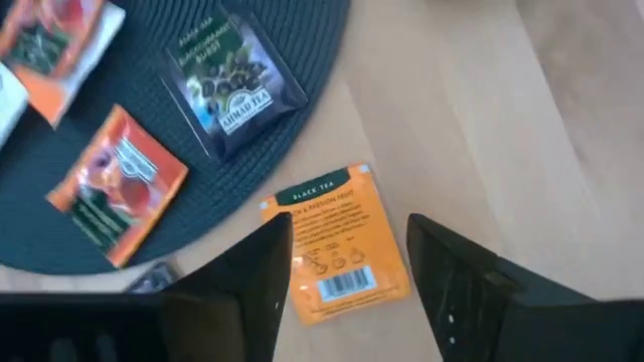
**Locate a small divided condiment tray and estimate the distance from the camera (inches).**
I can't find the small divided condiment tray in this picture.

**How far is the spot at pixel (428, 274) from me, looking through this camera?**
The spot at pixel (428, 274) has a depth from the camera of 3.6in.

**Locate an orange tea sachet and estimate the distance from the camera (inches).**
(337, 241), 6.8in

